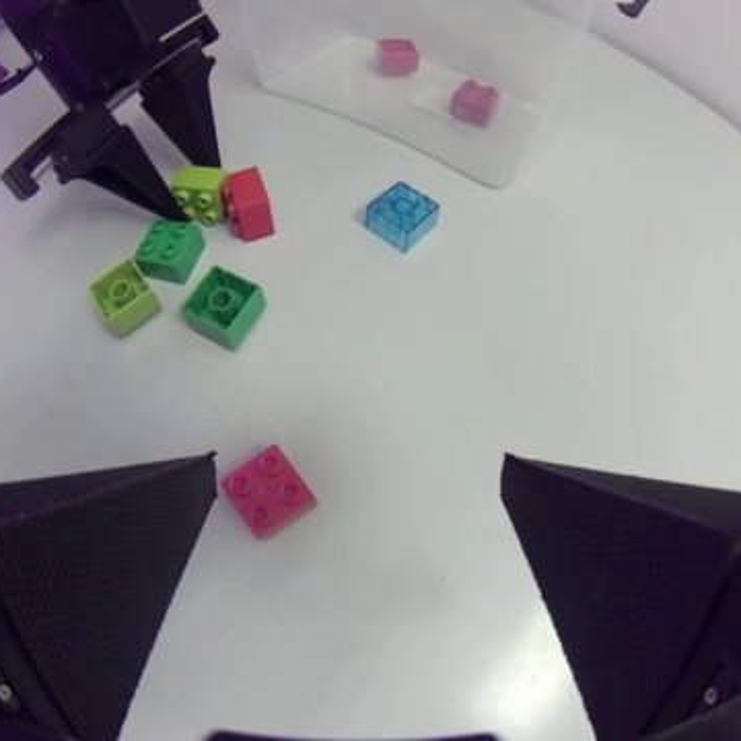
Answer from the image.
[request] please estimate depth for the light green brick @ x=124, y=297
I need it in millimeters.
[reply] It's roughly 233 millimeters from the lens.
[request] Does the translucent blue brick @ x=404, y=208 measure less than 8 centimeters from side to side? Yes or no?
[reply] yes
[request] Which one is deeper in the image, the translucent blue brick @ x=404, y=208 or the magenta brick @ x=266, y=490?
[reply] The translucent blue brick is more distant.
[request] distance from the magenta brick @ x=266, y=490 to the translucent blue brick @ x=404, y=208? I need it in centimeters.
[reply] Straight line: 17.4 centimeters.
